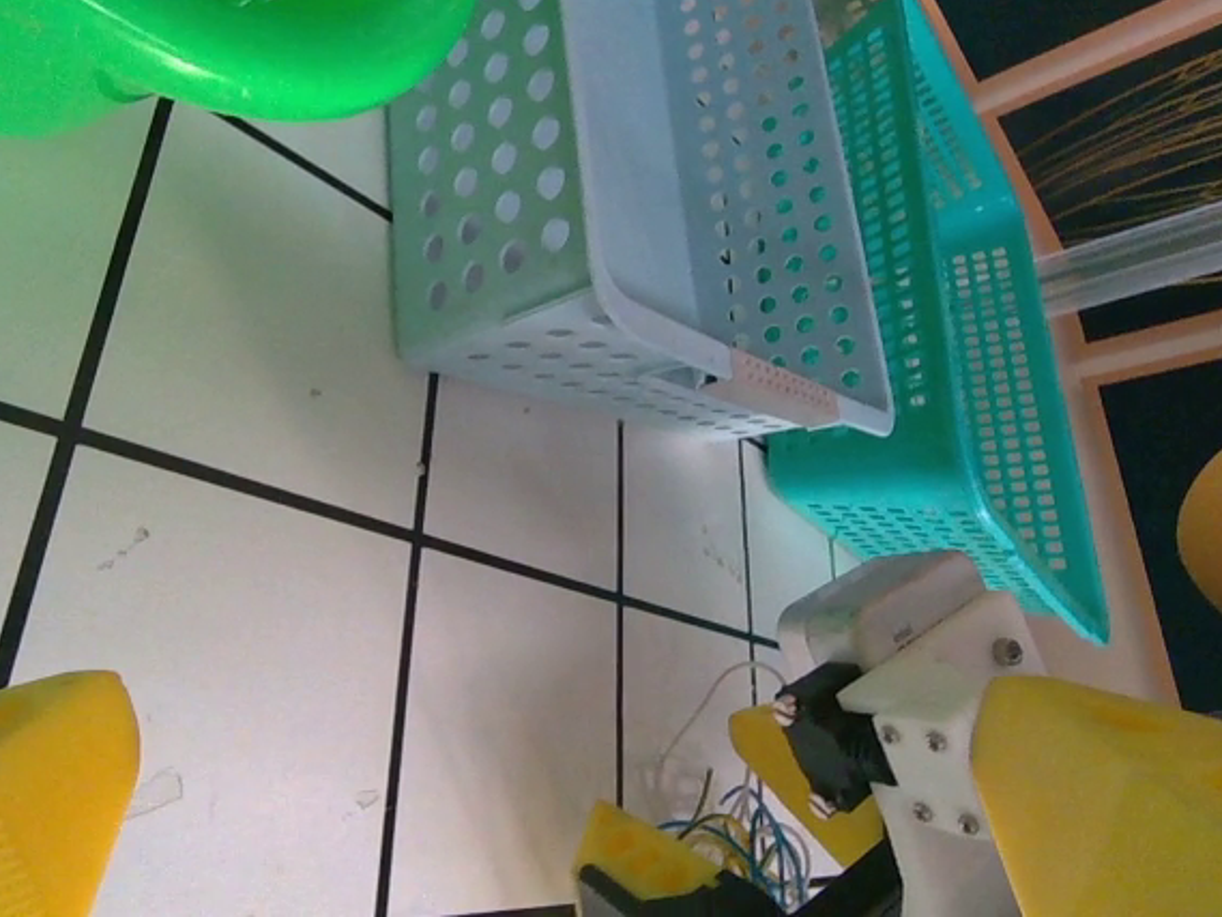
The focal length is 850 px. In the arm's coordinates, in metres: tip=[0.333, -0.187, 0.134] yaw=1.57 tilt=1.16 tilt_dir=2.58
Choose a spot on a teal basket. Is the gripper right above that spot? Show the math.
Teal basket: pixel (976, 475)
Spot straight below the gripper: (61, 742)
Gap right in the picture: about 0.280 m
Gap up in the picture: about 0.107 m
Picture right, in the arm's axes = (cos(yaw), sin(yaw)) = (cos(1.57), sin(1.57)) = (0.001, 1.000)
Picture up, in the arm's axes = (-sin(yaw), cos(yaw)) = (-1.000, 0.001)
Move = gap right * picture right + gap up * picture up = 0.280 * (0.001, 1.000) + 0.107 * (-1.000, 0.001) = (-0.107, 0.280) m
Goal = tip + move = (0.333, -0.187) + (-0.107, 0.280) = (0.226, 0.093) m
Length of the move = sqrt((-0.107)^2 + 0.280^2) = 0.300 m
Lined up (within 0.02 m)? 0.300 >= 0.02, so no
